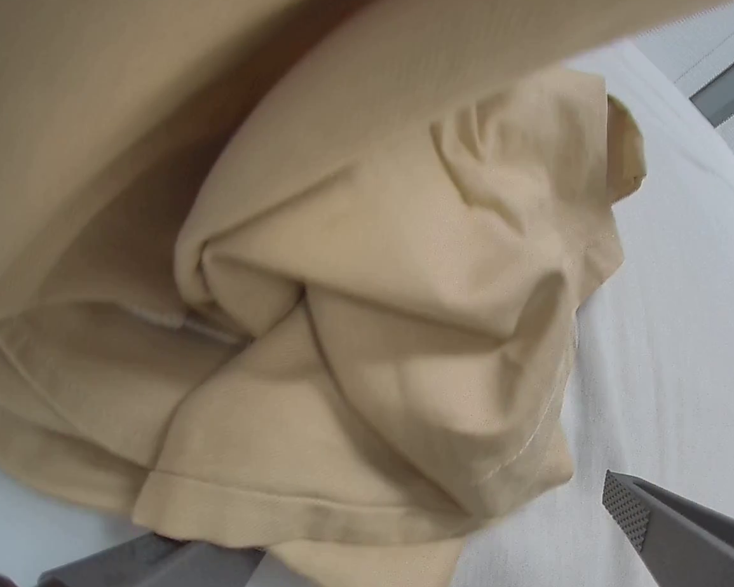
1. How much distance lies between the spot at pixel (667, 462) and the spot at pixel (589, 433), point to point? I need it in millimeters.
84 millimeters
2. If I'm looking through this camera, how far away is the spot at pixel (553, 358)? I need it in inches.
2.9 inches
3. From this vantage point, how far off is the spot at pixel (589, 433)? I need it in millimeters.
126 millimeters
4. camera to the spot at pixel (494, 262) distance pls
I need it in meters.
0.078 meters
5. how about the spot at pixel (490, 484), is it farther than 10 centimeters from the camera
no
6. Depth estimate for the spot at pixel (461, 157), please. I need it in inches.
4.0 inches
